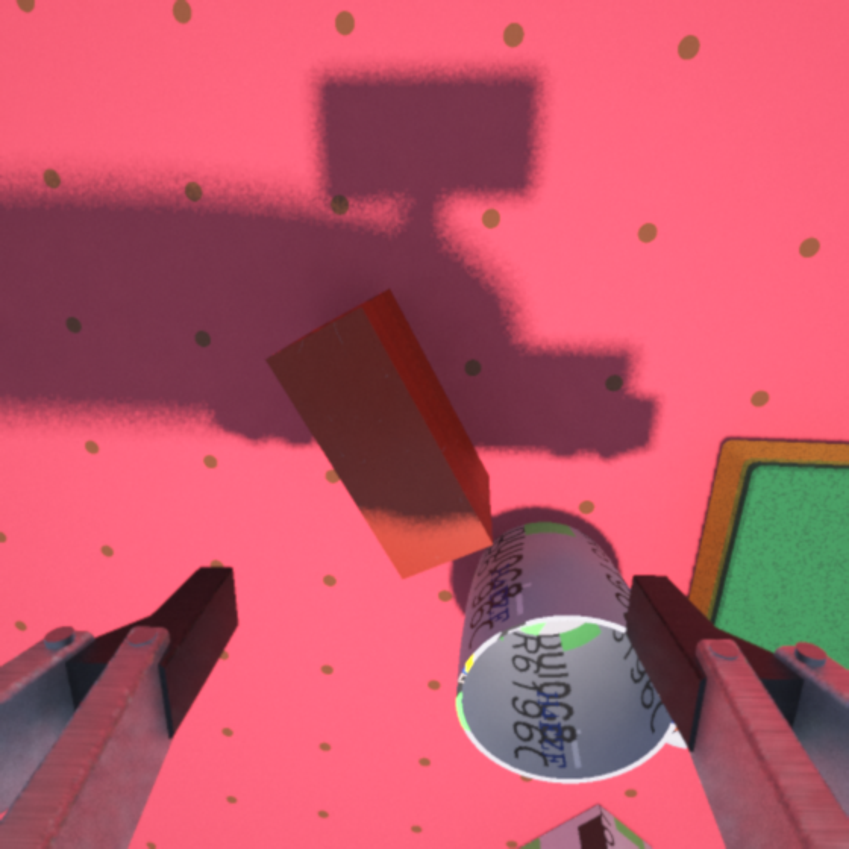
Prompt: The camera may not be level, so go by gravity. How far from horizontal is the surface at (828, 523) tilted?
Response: approximately 0 deg

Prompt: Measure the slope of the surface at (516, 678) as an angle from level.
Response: approximately 83 deg

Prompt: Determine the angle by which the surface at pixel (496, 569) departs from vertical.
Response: approximately 7 deg

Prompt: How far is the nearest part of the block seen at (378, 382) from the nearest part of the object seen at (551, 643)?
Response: approximately 0.021 m

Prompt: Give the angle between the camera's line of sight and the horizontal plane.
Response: approximately 69 deg

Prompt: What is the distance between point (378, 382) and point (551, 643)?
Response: approximately 0.155 m

